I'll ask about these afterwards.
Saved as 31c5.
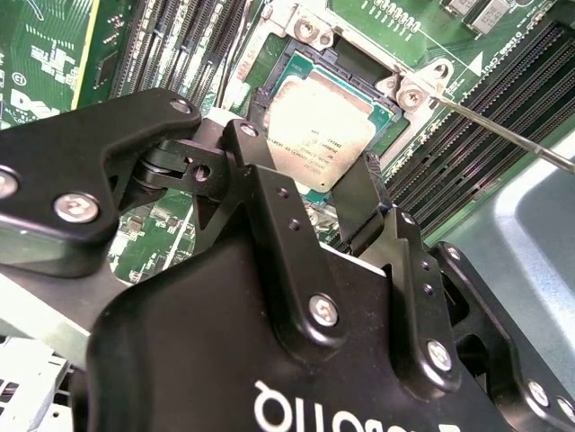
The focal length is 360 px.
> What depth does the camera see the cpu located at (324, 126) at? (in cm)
13.9 cm
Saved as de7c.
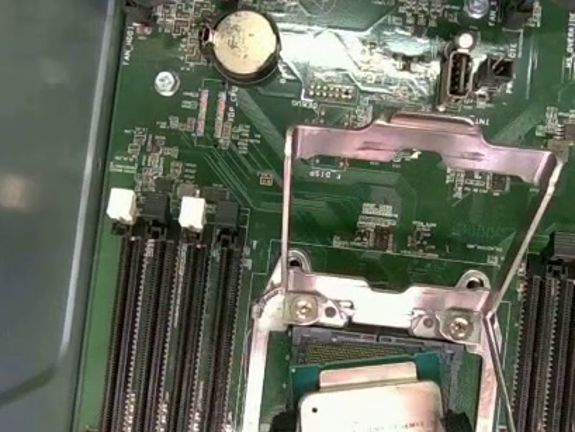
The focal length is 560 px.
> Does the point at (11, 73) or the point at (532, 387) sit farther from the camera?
the point at (532, 387)
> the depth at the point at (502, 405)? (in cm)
16.4 cm
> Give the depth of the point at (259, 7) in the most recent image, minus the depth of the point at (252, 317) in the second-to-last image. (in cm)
11.1 cm
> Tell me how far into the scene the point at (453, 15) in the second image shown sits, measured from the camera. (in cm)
17.3 cm
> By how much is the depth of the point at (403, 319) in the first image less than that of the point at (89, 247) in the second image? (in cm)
9.3 cm
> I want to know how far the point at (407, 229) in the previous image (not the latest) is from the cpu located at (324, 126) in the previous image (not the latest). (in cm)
5.1 cm
